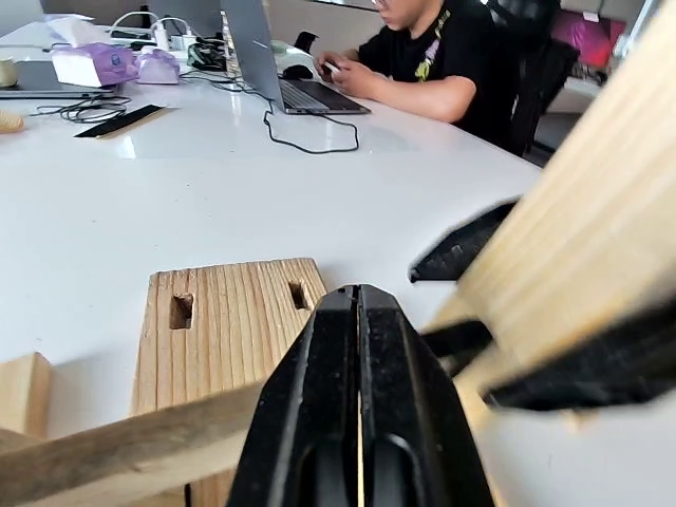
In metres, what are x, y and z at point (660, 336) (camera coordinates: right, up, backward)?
(0.083, -0.017, -0.085)

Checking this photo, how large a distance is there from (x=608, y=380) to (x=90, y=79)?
81.7cm

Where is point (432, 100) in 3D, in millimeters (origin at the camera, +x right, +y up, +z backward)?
(216, 446, -828)

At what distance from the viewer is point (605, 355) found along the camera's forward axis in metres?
0.087

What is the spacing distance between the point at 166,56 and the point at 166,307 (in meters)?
0.708

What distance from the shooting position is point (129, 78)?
635mm

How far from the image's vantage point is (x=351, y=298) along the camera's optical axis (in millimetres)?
85

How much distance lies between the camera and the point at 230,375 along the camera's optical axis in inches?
7.39

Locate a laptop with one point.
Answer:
[255, 51]

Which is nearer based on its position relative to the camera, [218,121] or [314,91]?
[218,121]

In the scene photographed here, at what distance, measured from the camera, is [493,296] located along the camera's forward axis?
0.369 ft

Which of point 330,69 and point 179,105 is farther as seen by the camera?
point 330,69

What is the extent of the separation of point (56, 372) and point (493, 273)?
0.252m

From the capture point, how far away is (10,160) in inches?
14.27

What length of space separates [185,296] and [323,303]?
181 mm

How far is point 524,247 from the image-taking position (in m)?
0.102

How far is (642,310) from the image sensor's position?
85 millimetres

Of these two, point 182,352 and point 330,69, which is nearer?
point 182,352

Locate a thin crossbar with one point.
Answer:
[115,449]
